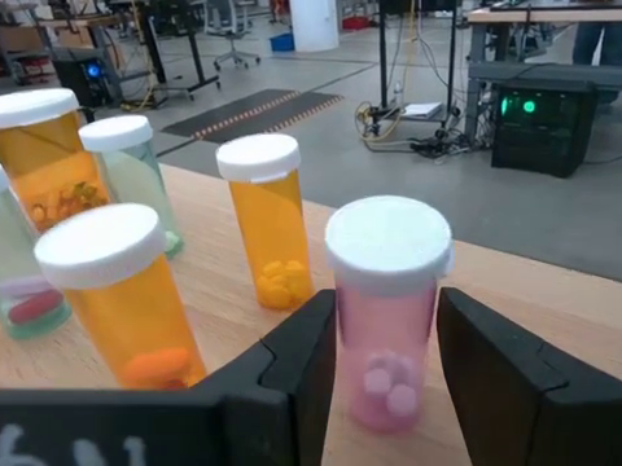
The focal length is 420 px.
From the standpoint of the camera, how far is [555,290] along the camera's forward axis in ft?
0.50

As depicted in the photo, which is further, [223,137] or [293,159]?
[223,137]

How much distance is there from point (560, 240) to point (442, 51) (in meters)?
2.36

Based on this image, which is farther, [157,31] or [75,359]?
[157,31]

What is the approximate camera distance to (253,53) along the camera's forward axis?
5578mm

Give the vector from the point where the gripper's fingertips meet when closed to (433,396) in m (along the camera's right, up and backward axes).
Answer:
(0.016, -0.030, -0.014)

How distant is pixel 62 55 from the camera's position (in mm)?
4462

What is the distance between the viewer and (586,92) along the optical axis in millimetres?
2065

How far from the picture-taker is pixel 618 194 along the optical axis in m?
2.03

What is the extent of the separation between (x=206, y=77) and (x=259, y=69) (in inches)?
28.28

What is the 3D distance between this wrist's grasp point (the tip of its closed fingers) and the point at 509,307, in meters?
0.07

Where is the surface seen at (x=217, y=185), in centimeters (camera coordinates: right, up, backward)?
(-5.8, 2.9, -26.9)

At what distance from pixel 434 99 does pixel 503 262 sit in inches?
136.72

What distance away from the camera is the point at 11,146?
0.691 feet

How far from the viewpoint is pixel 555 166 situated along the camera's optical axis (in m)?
2.30

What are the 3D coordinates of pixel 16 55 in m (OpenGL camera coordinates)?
(-3.230, 1.964, -4.919)

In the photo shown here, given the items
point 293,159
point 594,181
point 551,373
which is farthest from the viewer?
point 594,181

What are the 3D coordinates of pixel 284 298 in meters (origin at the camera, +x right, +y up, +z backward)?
(-0.010, -0.025, -0.164)

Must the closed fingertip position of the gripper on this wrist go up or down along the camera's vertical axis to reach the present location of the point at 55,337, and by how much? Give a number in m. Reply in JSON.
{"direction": "down", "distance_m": 0.021}

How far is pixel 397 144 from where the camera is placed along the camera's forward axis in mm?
2953

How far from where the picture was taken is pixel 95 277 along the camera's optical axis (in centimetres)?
9.7

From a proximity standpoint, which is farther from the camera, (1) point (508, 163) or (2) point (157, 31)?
(2) point (157, 31)

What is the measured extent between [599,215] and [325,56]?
14.141 feet

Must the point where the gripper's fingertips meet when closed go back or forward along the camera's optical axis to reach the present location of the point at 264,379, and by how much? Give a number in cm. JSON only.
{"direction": "back", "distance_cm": 4.6}

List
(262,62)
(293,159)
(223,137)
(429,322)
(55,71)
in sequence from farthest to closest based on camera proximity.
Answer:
(262,62) → (55,71) → (223,137) → (293,159) → (429,322)

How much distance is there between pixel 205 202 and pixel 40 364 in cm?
12.0

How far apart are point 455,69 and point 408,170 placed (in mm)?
1231
